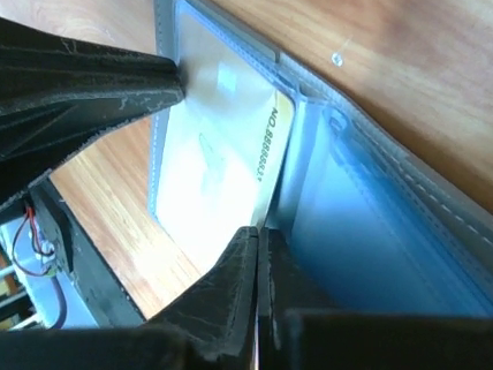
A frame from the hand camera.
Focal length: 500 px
how much do we shift the wrist sideways to center the fingers on the tan credit card at column 227, row 135
Give it in m. -> left by 0.003
how much do we shift the wrist sideways to center the fingers on the card holder at column 400, row 244
Give it in m. -> right by 0.036
find the forward offset of the tan credit card at column 227, row 135 from the fingertips along the gripper's axis
Give it in m. Just the number. -> 0.021
